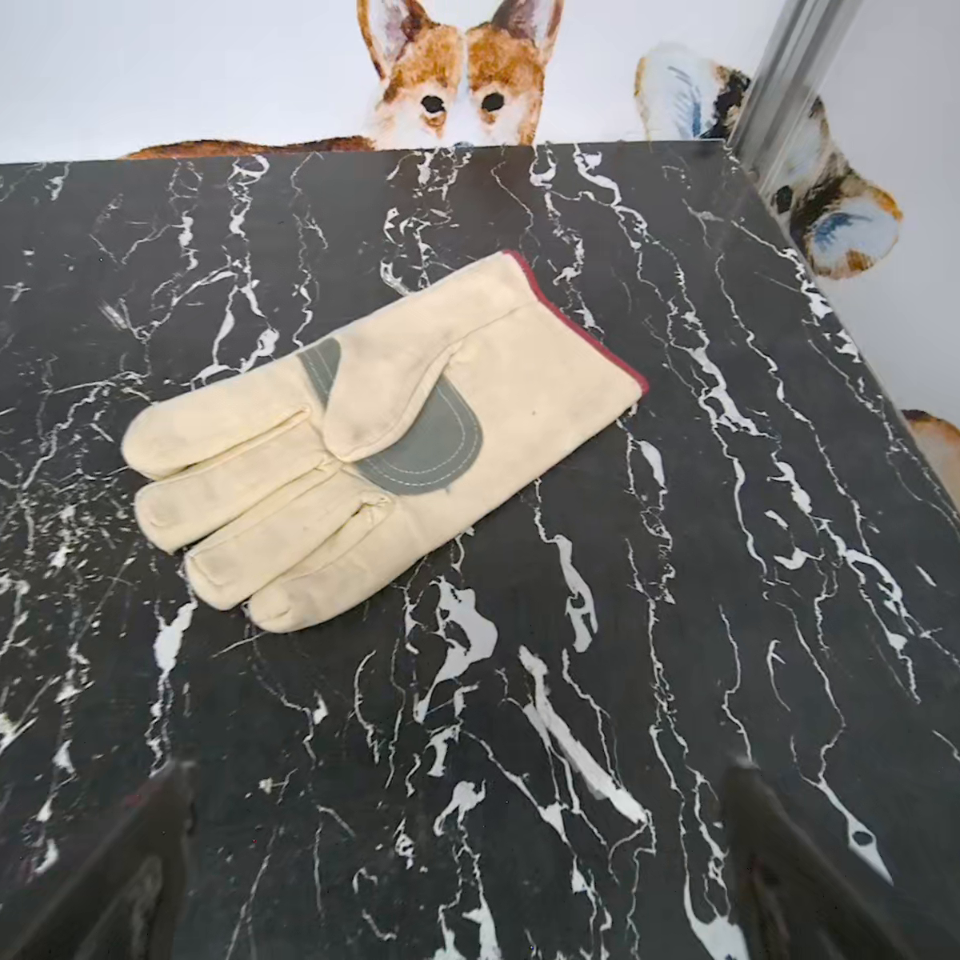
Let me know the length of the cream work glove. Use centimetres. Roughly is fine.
about 25 cm
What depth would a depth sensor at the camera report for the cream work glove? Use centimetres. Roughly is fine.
about 27 cm
